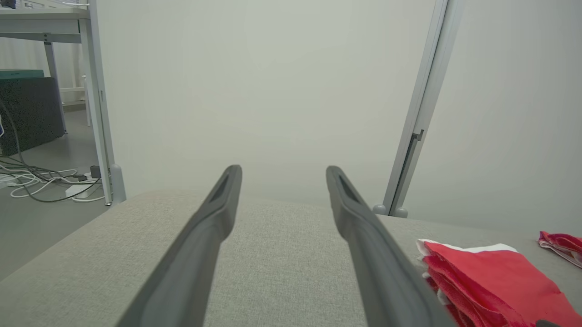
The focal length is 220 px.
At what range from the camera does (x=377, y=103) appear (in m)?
0.643

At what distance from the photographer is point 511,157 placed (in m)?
0.640

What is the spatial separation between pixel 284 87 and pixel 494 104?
59.1 centimetres

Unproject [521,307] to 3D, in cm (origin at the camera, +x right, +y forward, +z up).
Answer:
(22.5, 20.1, -14.6)

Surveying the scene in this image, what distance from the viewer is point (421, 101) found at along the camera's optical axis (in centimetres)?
63.1

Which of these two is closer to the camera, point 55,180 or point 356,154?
point 356,154

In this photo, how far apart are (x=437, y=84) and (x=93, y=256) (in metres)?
0.813

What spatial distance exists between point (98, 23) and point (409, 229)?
103.3 cm

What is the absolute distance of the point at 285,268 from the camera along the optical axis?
0.950 feet

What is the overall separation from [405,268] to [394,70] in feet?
2.180

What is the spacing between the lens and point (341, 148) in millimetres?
700

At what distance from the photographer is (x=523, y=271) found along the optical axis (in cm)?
24.2

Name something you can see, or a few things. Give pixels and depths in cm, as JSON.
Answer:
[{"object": "garment", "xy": [490, 277], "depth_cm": 23.4}]

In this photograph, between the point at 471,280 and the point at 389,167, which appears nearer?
the point at 471,280

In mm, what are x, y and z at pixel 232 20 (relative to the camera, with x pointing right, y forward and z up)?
(-164, 623, 387)

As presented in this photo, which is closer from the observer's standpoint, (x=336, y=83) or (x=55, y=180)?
(x=336, y=83)

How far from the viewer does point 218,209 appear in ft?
0.252

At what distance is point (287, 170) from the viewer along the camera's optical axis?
0.749 m
